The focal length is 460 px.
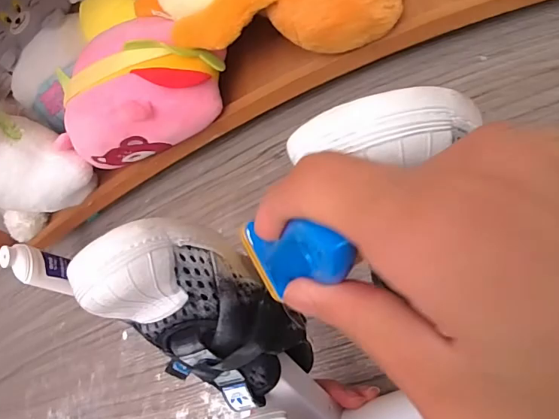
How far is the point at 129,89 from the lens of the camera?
391 millimetres

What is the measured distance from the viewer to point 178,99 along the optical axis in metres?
0.41

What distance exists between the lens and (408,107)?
146 mm

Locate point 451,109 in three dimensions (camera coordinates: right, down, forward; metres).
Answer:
(0.058, -0.037, 0.152)

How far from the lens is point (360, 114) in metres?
0.15

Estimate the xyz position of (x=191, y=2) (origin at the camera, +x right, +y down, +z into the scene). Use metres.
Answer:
(-0.083, -0.185, 0.378)

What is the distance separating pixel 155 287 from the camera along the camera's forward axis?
197mm

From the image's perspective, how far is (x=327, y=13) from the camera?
33.8 centimetres

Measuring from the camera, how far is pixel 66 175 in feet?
1.53

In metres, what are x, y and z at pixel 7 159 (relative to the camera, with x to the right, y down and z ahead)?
(-0.298, -0.065, 0.441)

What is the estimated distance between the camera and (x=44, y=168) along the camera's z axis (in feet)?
1.48

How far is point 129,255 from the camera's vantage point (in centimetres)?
18.8
